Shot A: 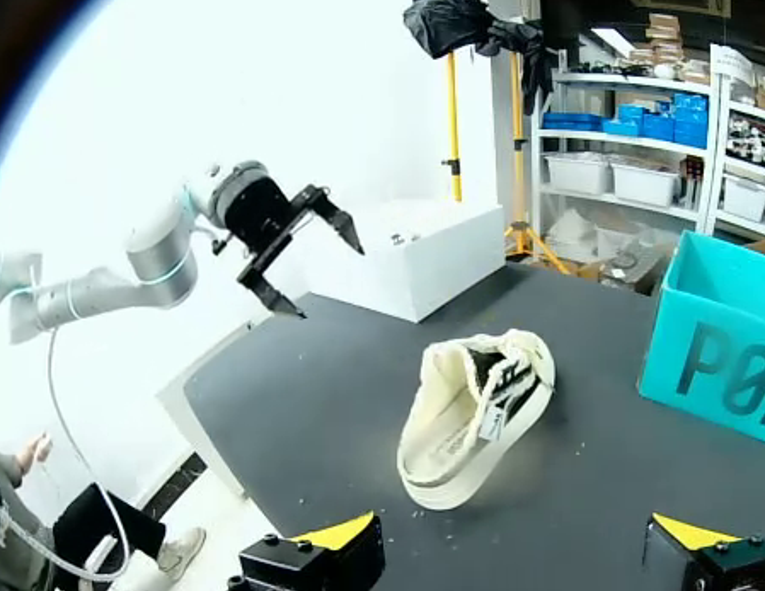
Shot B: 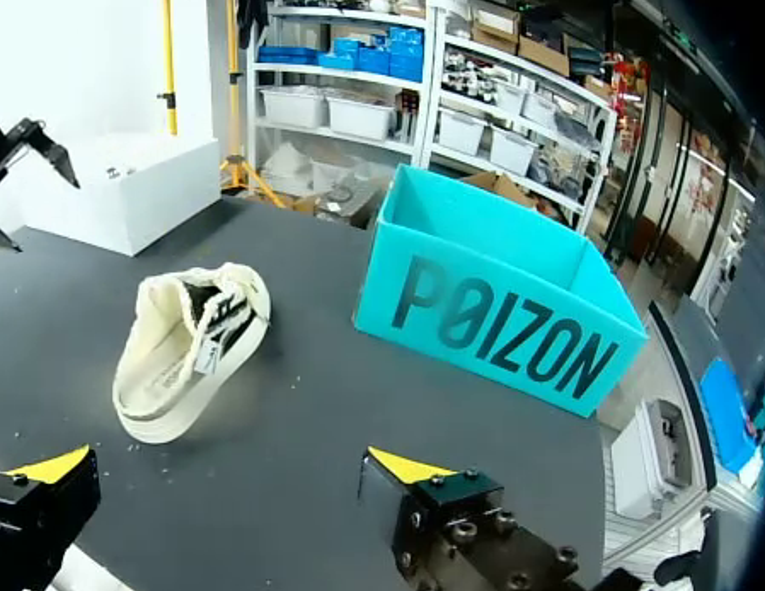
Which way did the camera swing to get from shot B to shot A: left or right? Left.
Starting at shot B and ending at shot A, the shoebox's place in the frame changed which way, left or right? Right.
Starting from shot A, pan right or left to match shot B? Right.
